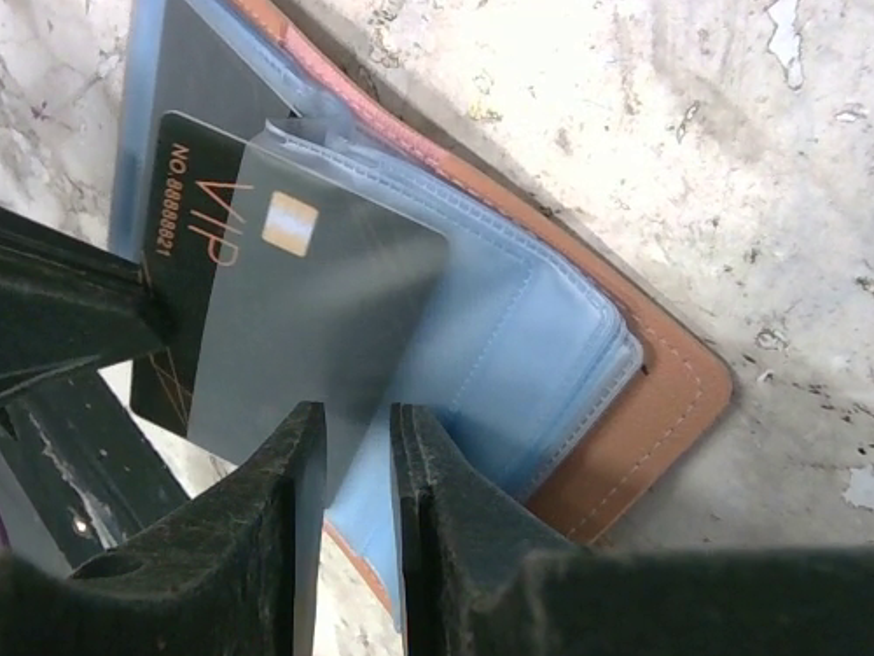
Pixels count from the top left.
Is the black credit card marked VIP @ (193, 249) to the right of the gripper?
1. Yes
2. No
Answer: 2
Consider the black credit card marked VIP @ (193, 249). Is the card holder @ (630, 424) to its right or its left in the image?
1. right
2. left
Answer: 1
If the gripper were moved 1.4 inches forward, would its fingertips pass beyond the greyish credit card @ (324, 284)?
1. Yes
2. No
Answer: 1
Which side of the card holder @ (630, 424) is the greyish credit card @ (324, 284) on in the image, left or right?
1. right
2. left
Answer: 2
In image coordinates, must the card holder @ (630, 424) move up or down to reach the black credit card marked VIP @ (193, 249)?
1. up
2. down
Answer: 1
